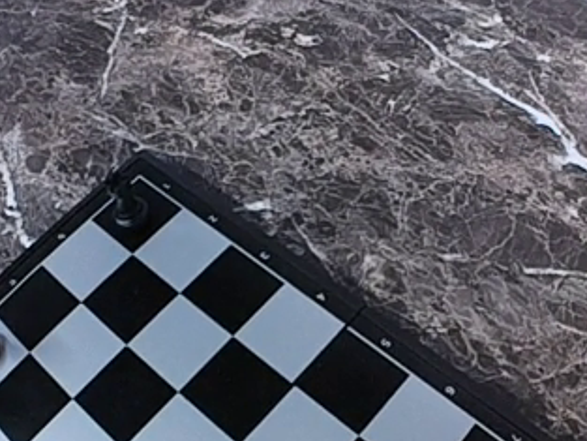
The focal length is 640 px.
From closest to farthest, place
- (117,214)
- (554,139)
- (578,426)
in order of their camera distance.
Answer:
(578,426), (117,214), (554,139)

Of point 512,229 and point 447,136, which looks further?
point 447,136

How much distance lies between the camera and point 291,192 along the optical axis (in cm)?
31.5

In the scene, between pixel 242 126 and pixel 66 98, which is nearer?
pixel 242 126

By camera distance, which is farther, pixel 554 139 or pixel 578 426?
pixel 554 139

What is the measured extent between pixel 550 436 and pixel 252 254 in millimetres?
147

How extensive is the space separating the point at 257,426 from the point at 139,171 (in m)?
0.142

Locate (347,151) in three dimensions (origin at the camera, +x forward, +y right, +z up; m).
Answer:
(0.328, 0.028, 0.036)

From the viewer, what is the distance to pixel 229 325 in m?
0.257

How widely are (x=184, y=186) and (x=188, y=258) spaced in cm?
4.0

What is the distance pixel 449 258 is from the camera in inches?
11.34

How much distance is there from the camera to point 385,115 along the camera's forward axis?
342mm

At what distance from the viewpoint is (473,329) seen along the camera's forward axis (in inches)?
10.48

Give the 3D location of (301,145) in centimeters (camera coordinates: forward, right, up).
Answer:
(33.3, 0.4, 3.9)

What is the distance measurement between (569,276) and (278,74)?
19.5 centimetres

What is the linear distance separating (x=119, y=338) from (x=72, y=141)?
142 millimetres

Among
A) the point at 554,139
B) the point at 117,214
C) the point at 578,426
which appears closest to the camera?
the point at 578,426

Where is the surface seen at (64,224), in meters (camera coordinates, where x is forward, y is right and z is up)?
(0.297, -0.110, 0.000)

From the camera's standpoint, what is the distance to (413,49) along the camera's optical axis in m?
0.373

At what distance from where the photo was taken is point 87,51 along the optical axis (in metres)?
0.397

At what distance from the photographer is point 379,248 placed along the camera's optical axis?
0.293 m

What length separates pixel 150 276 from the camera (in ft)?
0.896

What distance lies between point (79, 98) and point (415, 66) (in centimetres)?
19.9
